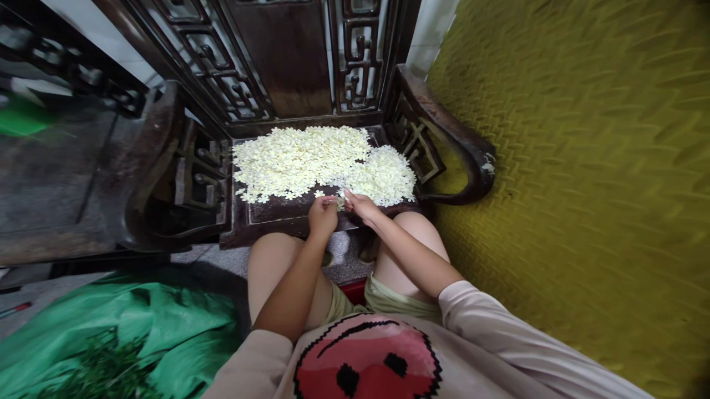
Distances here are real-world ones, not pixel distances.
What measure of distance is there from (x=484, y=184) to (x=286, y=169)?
467mm

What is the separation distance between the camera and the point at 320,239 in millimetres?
308

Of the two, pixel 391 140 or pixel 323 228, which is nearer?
pixel 323 228

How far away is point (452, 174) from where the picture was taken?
0.452m

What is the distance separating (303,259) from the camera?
289mm

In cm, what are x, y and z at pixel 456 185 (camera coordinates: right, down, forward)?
(27.1, -4.9, 44.4)

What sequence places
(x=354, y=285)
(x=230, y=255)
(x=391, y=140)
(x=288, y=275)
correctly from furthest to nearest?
(x=230, y=255) → (x=391, y=140) → (x=354, y=285) → (x=288, y=275)

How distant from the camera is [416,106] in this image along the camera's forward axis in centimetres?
42.8

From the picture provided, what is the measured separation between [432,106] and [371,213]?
1.165 feet

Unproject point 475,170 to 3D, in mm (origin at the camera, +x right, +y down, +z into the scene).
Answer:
(224, -70, 312)

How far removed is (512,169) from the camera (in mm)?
291

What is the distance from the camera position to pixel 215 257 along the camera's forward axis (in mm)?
779

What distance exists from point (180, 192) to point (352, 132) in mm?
530

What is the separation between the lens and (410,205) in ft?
1.763

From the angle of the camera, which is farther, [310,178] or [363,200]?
[310,178]

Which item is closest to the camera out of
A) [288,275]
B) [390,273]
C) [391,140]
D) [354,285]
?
[288,275]

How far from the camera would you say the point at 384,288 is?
0.367 meters

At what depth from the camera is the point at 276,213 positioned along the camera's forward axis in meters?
0.520

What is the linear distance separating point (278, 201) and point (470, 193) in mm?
488

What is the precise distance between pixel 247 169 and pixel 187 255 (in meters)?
0.663

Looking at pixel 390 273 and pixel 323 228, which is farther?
pixel 390 273

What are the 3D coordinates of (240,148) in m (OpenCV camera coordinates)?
(-0.361, -0.227, 0.578)

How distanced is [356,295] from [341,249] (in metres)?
0.371
